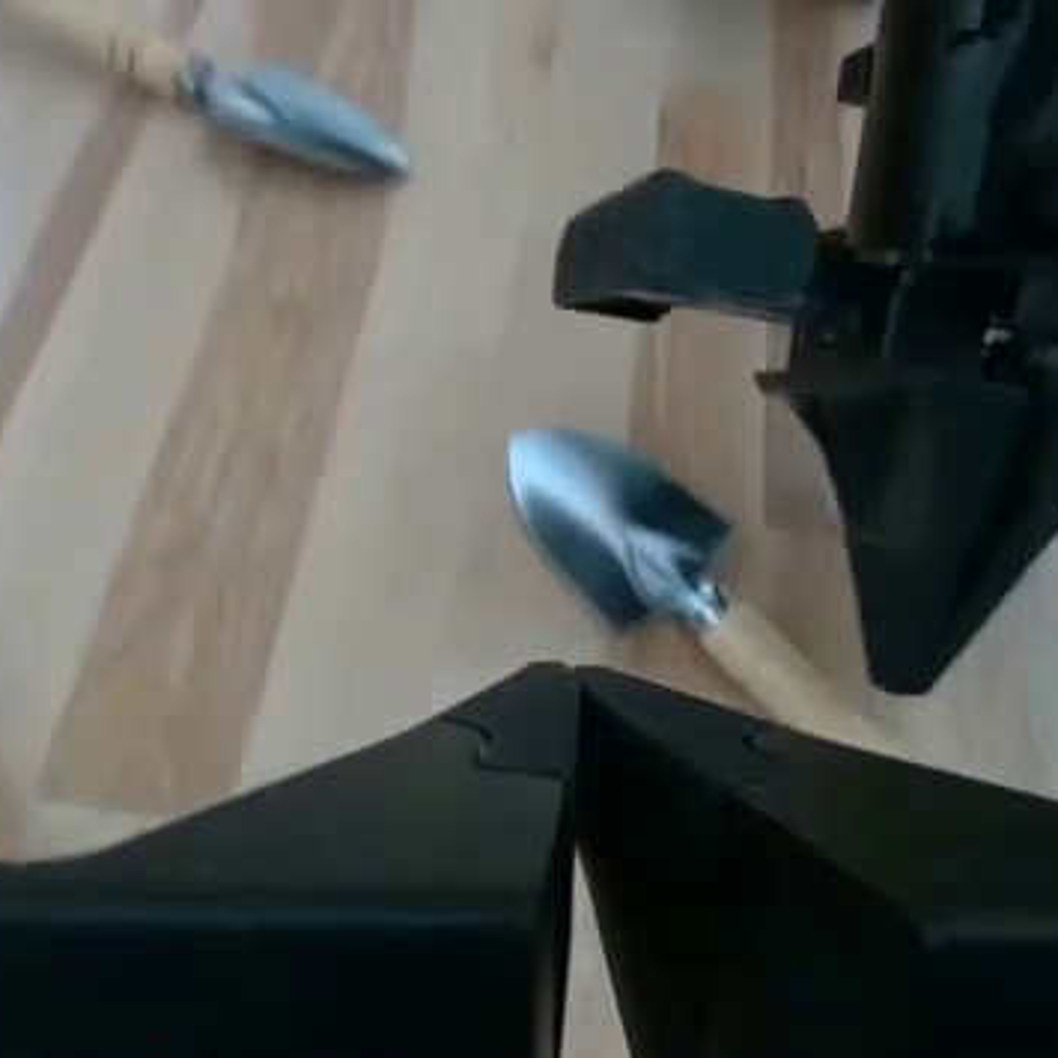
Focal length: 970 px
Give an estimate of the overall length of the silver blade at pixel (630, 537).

approx. 7.0 cm

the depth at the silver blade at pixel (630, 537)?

approx. 27.6 cm

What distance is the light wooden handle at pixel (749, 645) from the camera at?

approx. 27.0 cm

